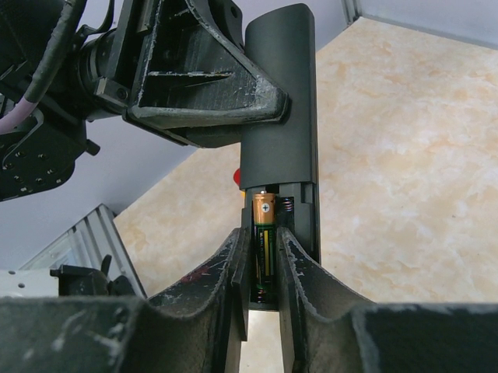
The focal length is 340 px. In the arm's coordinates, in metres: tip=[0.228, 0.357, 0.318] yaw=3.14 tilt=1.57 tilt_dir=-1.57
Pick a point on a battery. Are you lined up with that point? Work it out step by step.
Battery: at (262, 198)
Where the gripper would land if it went straight down: (262, 235)
Error right in the picture ≈ 0.004 m
Error up in the picture ≈ 0.012 m
Picture right, in the arm's axes = (cos(yaw), sin(yaw)) = (cos(3.14), sin(3.14)) = (-1.000, 0.002)
Picture up, in the arm's axes = (-sin(yaw), cos(yaw)) = (-0.002, -1.000)
Move = error right * picture right + error up * picture up = 0.004 * (-1.000, 0.002) + 0.012 * (-0.002, -1.000) = (-0.004, -0.012) m
Target = tip + move = (0.228, 0.357) + (-0.004, -0.012) = (0.224, 0.345) m
Distance to move = sqrt((-0.004)^2 + (-0.012)^2) = 0.013 m
Lined up (within 0.02 m)? 0.013 < 0.02, so yes
